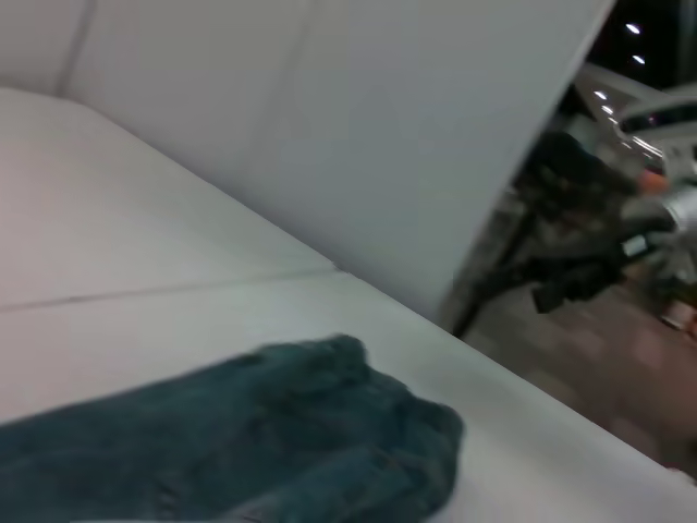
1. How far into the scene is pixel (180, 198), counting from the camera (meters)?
0.881
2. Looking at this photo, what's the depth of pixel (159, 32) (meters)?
1.050
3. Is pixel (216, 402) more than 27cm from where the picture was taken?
yes
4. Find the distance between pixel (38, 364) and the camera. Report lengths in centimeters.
42.1
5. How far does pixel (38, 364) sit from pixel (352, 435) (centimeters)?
21.9
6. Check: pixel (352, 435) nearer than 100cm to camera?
yes
